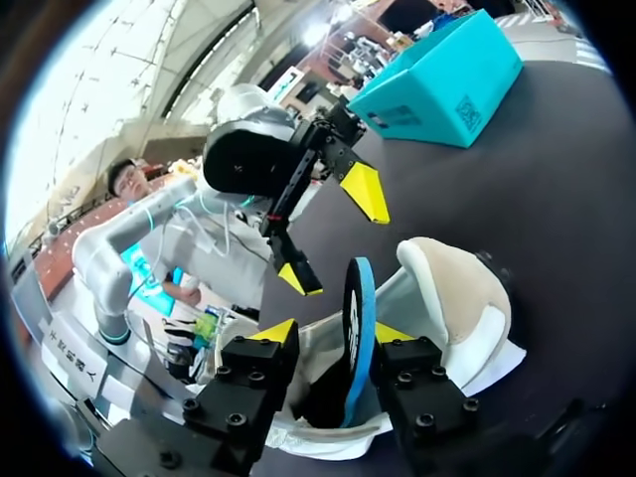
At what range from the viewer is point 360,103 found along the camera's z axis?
1.304ft

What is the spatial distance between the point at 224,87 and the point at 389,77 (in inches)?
268.79

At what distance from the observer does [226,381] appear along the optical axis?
0.061 m

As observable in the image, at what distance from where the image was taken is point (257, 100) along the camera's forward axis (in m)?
0.218

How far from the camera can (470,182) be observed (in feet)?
0.695

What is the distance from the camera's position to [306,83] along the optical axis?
4.866m

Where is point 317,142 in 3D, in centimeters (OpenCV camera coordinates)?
(-1.2, -8.4, 15.8)

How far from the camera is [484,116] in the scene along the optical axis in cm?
20.8

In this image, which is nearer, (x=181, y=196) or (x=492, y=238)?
(x=492, y=238)

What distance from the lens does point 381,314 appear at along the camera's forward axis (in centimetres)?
12.7

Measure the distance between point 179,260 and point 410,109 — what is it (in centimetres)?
101.3

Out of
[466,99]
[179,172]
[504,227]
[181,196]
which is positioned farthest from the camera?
[179,172]

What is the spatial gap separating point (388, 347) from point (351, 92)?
4764mm

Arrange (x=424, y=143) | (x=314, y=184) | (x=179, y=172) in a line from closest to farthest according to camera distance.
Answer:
(x=424, y=143)
(x=314, y=184)
(x=179, y=172)

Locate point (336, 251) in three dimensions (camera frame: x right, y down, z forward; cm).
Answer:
(0.9, 1.5, 41.8)

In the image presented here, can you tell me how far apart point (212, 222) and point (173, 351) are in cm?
185.9

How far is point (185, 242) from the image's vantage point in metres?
0.777

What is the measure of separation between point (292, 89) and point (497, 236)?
6871 mm

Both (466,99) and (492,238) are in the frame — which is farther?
(466,99)

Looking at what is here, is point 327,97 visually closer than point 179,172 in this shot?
No

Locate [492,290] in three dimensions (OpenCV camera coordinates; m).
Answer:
(0.075, 0.022, 0.075)

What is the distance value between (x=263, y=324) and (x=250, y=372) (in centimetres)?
52.7

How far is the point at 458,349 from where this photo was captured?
0.231ft
